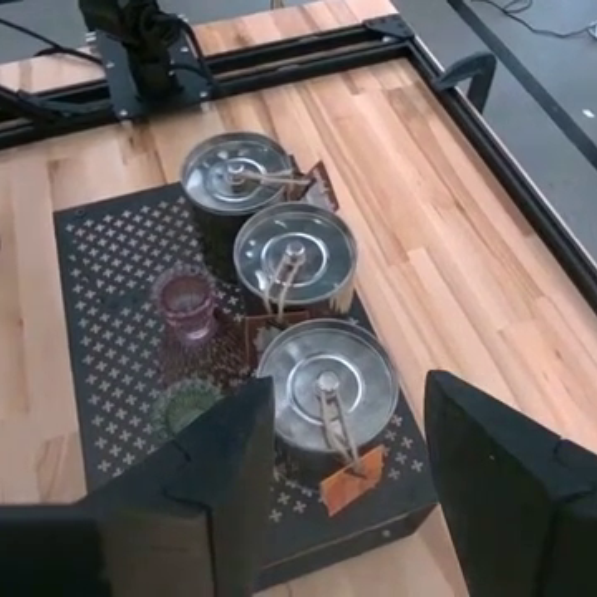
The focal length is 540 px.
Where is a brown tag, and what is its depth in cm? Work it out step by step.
Position in the image: (347, 483)
Edge pixels: (324, 501), (381, 462)
Size in pixels = √((381 − 324)² + (501 − 462)²) = 69 px
Actual size ≈ 3.6 cm
Depth = focal length × actual size / size in pixels = 540 × 3.6 / 69 = 28.2 cm
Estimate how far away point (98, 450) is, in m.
0.352
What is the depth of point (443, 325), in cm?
55.9
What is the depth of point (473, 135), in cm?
69.7
